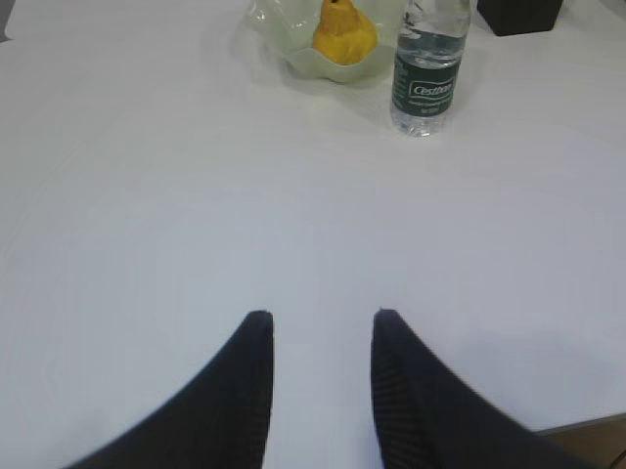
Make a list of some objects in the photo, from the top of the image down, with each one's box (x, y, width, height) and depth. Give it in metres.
- clear plastic water bottle: [391, 0, 79, 136], 0.409 m
- yellow pear: [313, 0, 65, 65], 0.514 m
- translucent green bowl: [246, 0, 160, 83], 0.606 m

